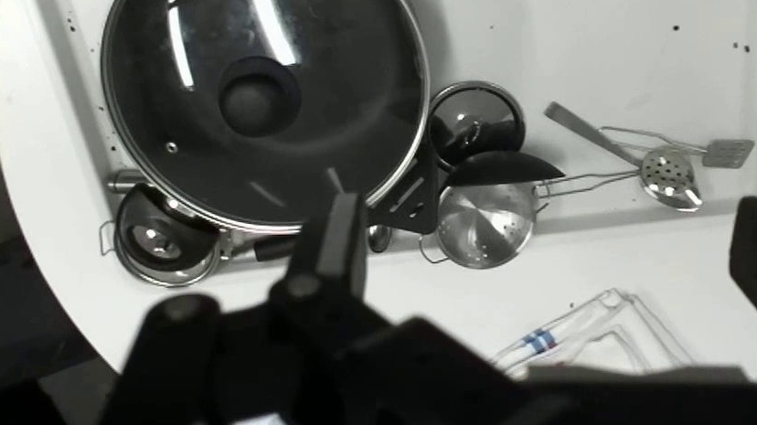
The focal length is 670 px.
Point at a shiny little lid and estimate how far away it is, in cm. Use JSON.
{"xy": [477, 114], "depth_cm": 60.9}
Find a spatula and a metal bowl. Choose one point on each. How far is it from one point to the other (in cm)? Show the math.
Spatula: pixel (728, 154), depth ~ 61.6 cm
Metal bowl: pixel (483, 226), depth ~ 58.9 cm
Offset across the image ~ 23.6 cm
Depth offset = 61.6 - 58.9 = 2.7 cm
Straight-line distance = sqrt(offset across the image**2 + depth offset**2) = sqrt(23.6**2 + 2.7**2) = 23.8 cm
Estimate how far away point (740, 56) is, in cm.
59.4
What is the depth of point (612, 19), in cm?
58.7
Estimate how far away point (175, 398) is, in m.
0.089
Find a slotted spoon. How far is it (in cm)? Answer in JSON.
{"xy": [668, 175], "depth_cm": 60.1}
